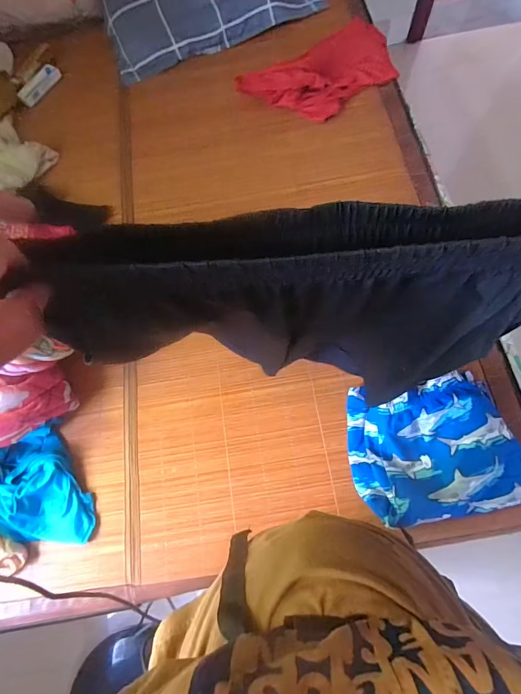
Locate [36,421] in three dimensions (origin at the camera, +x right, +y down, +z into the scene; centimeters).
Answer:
(-39.6, 13.3, 64.1)

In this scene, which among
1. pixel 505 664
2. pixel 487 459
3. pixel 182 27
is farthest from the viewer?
pixel 182 27

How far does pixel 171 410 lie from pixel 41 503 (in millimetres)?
272

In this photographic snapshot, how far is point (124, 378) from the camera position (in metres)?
0.74

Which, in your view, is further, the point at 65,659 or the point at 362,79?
the point at 65,659

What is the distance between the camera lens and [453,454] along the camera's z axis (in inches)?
23.59

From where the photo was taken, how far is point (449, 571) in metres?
1.08

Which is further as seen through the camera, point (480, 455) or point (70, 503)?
point (70, 503)

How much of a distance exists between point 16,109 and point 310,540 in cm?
125.4

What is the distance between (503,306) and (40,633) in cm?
160.8

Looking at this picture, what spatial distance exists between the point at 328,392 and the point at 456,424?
221 mm

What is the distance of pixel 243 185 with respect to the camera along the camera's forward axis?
35.97 inches

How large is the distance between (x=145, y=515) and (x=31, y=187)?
802 mm

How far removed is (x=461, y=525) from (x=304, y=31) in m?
1.28

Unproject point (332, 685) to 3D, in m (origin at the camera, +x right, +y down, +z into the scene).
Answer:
(0.037, 0.176, 0.189)

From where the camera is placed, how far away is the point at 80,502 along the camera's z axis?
25.61 inches

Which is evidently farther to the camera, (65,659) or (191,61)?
(65,659)

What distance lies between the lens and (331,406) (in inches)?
27.13

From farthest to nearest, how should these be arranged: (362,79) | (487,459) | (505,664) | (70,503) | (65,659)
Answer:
(65,659) → (362,79) → (70,503) → (487,459) → (505,664)

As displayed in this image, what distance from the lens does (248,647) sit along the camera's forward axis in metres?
0.20

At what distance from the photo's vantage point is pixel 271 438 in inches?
26.88

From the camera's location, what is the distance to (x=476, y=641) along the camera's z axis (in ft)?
0.64

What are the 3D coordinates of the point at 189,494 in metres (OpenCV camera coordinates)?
(-0.128, 0.268, 0.658)
